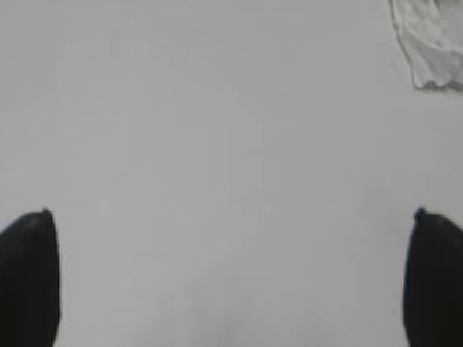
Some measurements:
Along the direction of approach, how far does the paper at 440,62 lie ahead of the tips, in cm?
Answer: 26.4 cm
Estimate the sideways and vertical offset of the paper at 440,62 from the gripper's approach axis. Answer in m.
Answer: Right by 0.125 m / down by 0.054 m
